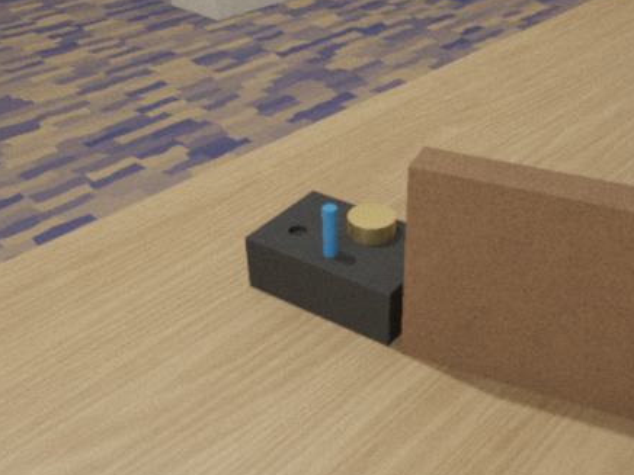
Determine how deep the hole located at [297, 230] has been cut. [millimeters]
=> Approx. 3 millimetres
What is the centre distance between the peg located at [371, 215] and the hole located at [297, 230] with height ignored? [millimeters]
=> Approx. 39 millimetres
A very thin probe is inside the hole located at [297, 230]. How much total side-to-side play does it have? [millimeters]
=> Approx. 10 millimetres
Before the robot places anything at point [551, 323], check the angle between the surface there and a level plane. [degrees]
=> Approx. 90 deg
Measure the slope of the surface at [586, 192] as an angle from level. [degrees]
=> Approx. 0 deg
